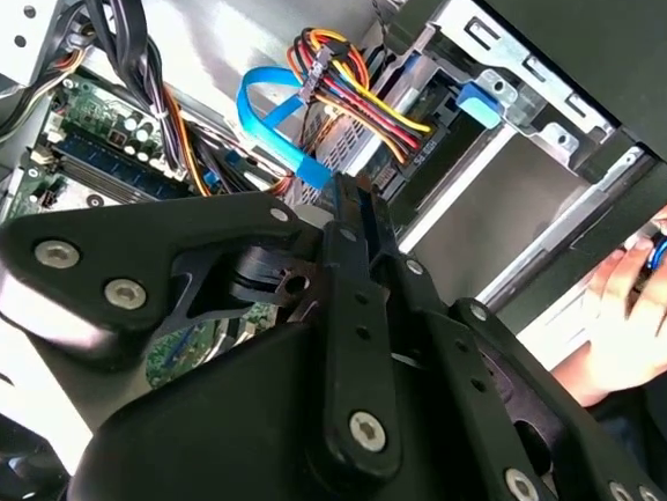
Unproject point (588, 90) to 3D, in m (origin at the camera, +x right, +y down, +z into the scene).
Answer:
(0.085, -0.053, 0.153)

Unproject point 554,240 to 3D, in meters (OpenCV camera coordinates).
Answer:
(0.091, -0.004, 0.191)

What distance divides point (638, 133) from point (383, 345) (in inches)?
5.43

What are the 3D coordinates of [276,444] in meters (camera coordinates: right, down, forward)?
(-0.008, 0.028, 0.067)

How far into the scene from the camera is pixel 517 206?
240 millimetres

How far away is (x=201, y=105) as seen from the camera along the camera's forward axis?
0.312 meters

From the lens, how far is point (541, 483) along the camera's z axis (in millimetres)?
72

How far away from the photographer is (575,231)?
0.614 ft

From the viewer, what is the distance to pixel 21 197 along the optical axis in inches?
12.56

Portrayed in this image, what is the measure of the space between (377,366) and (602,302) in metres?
0.406

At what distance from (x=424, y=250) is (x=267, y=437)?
25.0cm

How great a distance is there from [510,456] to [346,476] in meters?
0.029

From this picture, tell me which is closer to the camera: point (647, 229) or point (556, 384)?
point (556, 384)

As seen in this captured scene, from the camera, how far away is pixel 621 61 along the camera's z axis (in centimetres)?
14.8

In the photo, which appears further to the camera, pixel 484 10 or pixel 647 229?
pixel 647 229

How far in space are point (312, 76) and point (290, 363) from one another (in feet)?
0.387

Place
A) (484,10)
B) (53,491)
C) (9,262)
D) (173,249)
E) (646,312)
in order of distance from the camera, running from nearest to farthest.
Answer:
(9,262) < (173,249) < (484,10) < (53,491) < (646,312)

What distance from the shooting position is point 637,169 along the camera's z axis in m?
0.175

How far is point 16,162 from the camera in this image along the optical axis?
31.5 centimetres

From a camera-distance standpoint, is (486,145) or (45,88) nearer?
(486,145)

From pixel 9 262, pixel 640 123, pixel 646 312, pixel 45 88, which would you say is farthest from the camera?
pixel 646 312

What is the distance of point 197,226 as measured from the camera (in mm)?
96

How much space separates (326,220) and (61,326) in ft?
0.263
